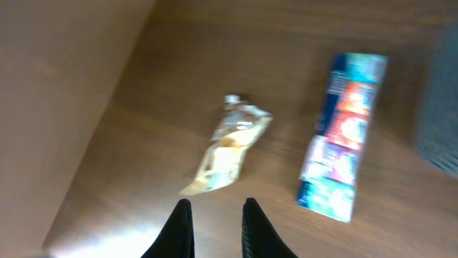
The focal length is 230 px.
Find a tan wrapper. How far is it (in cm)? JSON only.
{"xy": [244, 125], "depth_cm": 40.0}
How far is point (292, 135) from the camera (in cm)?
43.8
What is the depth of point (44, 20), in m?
0.44
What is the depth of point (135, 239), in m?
0.48
